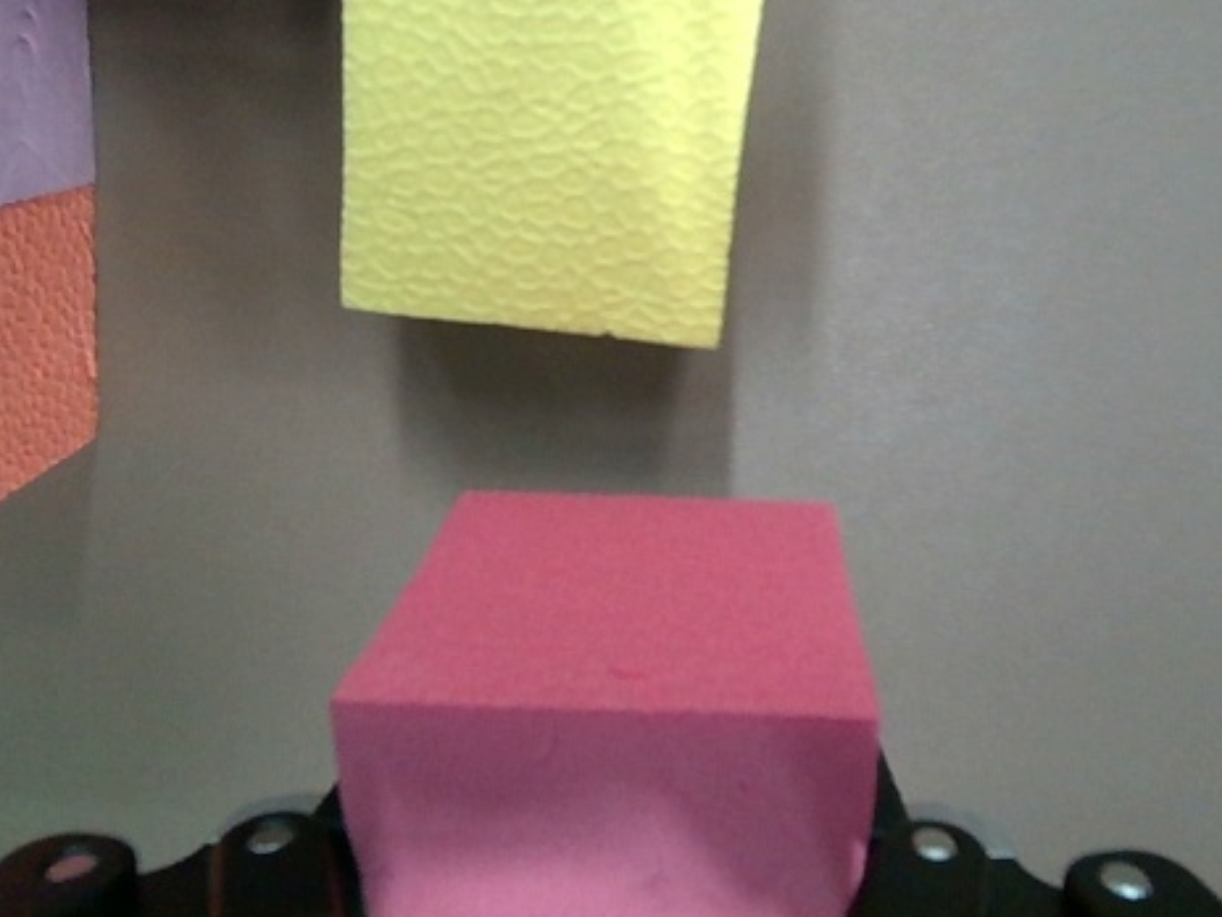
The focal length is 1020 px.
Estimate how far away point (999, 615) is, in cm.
24.3
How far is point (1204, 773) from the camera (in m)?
0.26
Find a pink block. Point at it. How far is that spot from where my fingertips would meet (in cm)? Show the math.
Where the fingertips would meet: pixel (634, 779), depth: about 16.4 cm
Pink block: pixel (604, 725), depth: about 10.8 cm
Forward = object depth - fingertip depth = 10.8 - 16.4 = -5.6 cm
Right of the fingertips: about 0.0 cm
Down from the fingertips: about -2.7 cm
Distance = sqrt(forward^2 + right^2 + down^2) = sqrt((-5.6)^2 + 0.0^2 + (-2.7)^2) = 6.2 cm
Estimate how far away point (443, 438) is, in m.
0.23
